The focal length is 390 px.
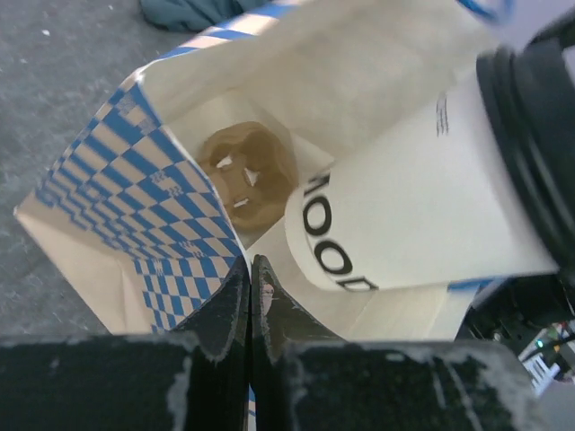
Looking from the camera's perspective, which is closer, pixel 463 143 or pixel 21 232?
pixel 463 143

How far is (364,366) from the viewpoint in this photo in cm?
3.2

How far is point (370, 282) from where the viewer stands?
17.9 centimetres

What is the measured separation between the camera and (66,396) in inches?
1.14

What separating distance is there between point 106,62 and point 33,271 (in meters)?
0.277

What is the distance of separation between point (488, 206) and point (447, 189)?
0.014m

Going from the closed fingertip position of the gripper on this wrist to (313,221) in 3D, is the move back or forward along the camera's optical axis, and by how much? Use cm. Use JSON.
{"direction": "forward", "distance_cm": 3.6}

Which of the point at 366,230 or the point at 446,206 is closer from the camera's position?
the point at 446,206

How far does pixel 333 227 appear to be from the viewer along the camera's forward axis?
175 millimetres

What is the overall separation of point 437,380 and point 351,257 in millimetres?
141

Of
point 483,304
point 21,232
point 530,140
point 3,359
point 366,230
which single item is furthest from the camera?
point 483,304

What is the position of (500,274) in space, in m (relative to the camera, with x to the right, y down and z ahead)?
(0.074, 0.021, 0.142)

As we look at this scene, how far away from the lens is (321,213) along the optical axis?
18.1 centimetres

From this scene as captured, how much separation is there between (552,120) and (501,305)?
0.467 metres

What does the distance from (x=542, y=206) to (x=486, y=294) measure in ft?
1.517

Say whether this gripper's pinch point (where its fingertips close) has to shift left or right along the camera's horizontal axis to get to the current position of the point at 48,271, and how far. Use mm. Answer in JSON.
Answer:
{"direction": "left", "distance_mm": 212}

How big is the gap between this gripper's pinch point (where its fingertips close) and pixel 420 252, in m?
0.065

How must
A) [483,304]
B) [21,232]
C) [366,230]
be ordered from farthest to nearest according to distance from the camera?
[483,304] → [21,232] → [366,230]

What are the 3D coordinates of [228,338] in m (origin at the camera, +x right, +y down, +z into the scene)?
(-0.011, 0.024, 0.074)

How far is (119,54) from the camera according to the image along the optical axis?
483 mm

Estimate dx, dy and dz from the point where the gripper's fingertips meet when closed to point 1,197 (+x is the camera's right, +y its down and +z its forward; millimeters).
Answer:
(-270, -37, 212)

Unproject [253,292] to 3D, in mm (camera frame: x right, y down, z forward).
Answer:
(-10, 21, 107)

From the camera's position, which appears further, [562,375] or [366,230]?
[562,375]

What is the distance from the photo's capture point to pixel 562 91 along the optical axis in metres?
0.112

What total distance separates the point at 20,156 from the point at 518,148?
1.442ft

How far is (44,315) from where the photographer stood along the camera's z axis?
0.332 meters

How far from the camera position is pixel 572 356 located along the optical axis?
1.725ft
